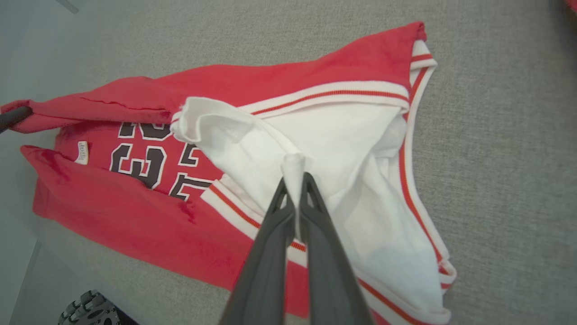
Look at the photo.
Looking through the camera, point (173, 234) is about 16.9 centimeters away.
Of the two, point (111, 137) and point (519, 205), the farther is point (111, 137).
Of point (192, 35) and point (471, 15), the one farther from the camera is point (192, 35).
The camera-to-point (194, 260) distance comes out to 16.2 centimeters.
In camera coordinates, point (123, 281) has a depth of 19.6 centimeters.
